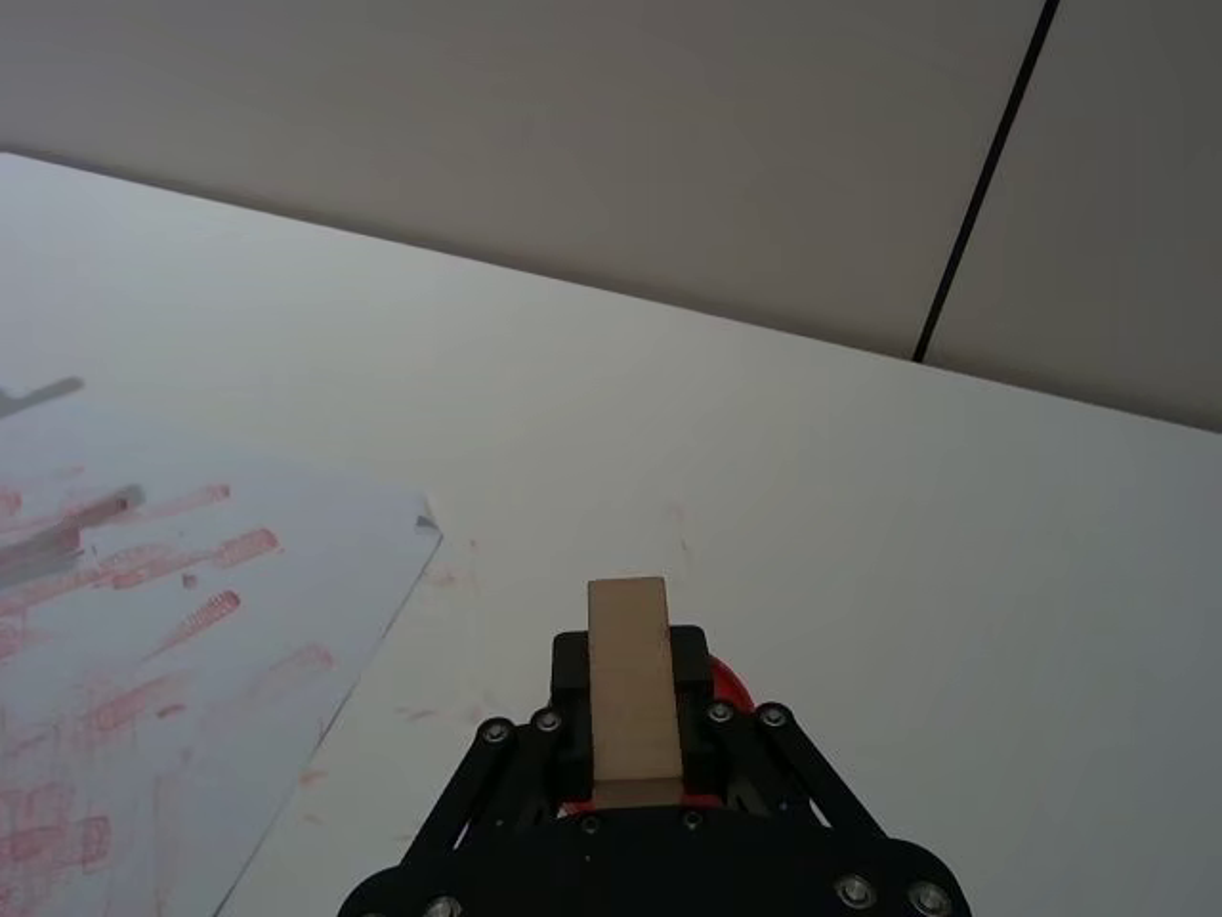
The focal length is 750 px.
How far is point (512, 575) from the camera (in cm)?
26.8
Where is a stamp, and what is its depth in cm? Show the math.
Position in the image: (631, 684)
Edges: (591, 693), (675, 689)
Size in pixels = √((675 − 591)² + (693 − 689)²) = 84 px
Real size ≈ 1.7 cm
Distance from the camera = focal length × real size / size in pixels = 750 × 1.7 / 84 = 15.2 cm
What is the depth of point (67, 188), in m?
0.44
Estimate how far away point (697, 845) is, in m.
0.11
